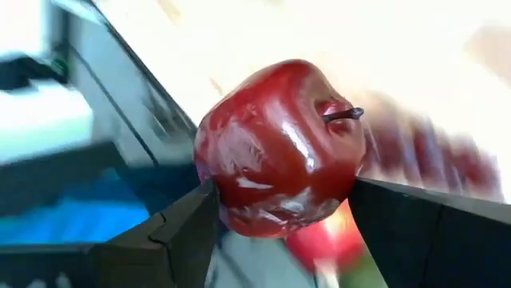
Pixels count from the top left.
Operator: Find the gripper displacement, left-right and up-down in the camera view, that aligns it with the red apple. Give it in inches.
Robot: Approximately 0.1 in to the left and 0.8 in up.
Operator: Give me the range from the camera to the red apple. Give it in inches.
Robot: I'd estimate 3.8 in.
